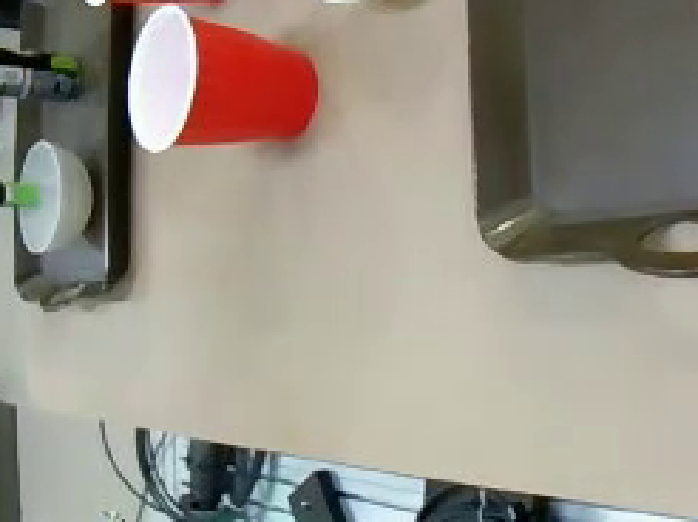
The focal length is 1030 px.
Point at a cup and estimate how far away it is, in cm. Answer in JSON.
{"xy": [205, 80], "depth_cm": 64.0}
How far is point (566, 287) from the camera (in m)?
0.532
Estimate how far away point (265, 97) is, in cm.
68.1
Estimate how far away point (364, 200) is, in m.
0.667
